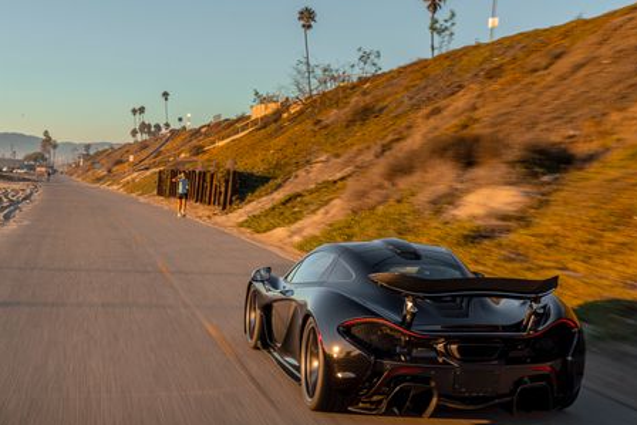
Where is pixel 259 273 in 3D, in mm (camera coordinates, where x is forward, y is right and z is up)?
(7132, -574, -595)

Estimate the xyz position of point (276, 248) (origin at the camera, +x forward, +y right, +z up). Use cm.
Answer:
(1977, -113, -96)

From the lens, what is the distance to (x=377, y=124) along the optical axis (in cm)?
4551

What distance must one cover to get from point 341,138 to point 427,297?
142ft

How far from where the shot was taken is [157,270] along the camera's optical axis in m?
13.6

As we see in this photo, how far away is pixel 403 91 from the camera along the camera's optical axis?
52705 millimetres

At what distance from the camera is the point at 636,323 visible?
8.23 m

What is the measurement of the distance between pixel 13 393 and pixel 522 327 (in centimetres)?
380

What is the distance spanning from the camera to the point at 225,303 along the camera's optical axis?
10090 millimetres

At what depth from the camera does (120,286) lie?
11.5m

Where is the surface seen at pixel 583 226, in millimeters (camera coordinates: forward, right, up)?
(12918, 4704, -252)

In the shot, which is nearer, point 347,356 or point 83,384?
point 347,356

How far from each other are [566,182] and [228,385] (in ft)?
40.0

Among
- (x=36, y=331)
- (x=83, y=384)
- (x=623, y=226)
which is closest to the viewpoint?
(x=83, y=384)

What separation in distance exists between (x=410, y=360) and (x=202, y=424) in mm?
1492

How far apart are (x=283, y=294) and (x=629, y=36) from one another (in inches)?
988

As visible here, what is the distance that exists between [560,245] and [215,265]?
21.8ft

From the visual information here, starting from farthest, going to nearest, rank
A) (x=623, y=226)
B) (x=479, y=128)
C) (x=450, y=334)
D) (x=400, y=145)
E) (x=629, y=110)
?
(x=400, y=145), (x=479, y=128), (x=629, y=110), (x=623, y=226), (x=450, y=334)

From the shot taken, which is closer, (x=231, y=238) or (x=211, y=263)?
(x=211, y=263)

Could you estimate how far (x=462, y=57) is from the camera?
52.5m

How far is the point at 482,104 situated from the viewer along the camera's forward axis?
3209 centimetres

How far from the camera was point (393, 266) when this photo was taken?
5631mm

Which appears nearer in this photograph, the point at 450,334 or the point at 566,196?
the point at 450,334
